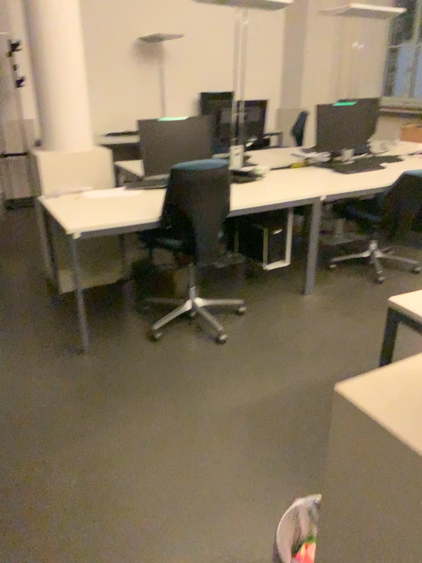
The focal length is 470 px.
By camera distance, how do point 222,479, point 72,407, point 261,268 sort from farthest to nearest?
1. point 261,268
2. point 72,407
3. point 222,479

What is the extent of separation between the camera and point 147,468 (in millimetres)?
1836

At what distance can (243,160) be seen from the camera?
150 inches

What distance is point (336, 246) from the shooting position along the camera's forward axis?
161 inches

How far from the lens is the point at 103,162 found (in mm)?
3229

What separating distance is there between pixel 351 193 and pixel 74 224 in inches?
72.5

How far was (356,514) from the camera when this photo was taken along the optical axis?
730 mm

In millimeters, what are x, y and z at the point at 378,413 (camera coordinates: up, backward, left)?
(-194, -660, -237)

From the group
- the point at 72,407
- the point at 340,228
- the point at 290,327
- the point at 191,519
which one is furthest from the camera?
the point at 340,228

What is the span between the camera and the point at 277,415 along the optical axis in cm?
212

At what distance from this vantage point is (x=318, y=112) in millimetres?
3771

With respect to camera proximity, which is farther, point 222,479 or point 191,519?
point 222,479

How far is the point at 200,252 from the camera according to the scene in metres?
2.61

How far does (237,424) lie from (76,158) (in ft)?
6.73

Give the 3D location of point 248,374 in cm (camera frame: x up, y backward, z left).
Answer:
(-51, -243, -20)

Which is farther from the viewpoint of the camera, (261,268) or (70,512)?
(261,268)

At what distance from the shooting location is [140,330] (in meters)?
2.88

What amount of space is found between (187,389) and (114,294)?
49.4 inches

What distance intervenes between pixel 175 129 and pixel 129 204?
701 mm

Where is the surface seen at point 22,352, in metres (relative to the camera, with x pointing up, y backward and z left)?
(-0.43, -2.64, 1.06)

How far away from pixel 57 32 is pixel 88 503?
8.68 ft

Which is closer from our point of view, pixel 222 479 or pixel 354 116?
pixel 222 479

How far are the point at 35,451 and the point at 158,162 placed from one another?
6.47ft
